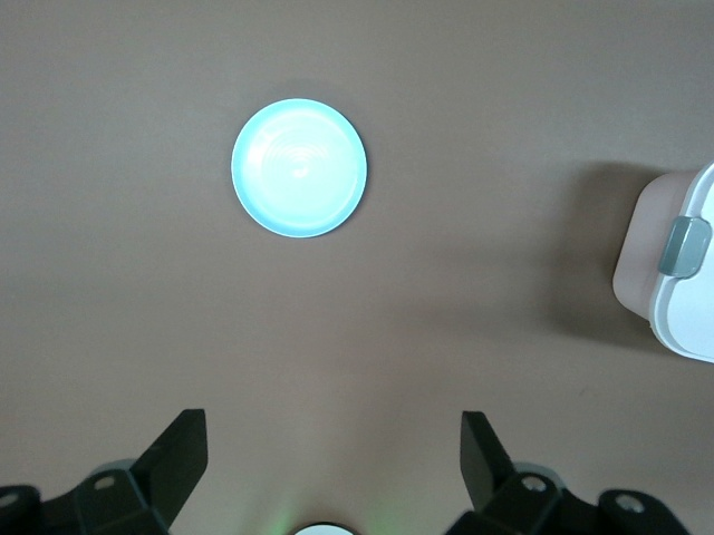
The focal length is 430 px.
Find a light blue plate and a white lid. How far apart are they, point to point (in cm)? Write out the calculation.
Light blue plate: pixel (298, 166), depth ~ 59.5 cm
White lid: pixel (683, 298), depth ~ 46.9 cm
Offset across the image ~ 47.2 cm
Depth offset = 59.5 - 46.9 = 12.6 cm
Distance = sqrt(offset across the image**2 + depth offset**2) = sqrt(47.2**2 + 12.6**2) = 48.9 cm
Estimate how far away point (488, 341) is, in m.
0.65
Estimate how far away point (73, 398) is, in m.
0.68
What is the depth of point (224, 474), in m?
0.70
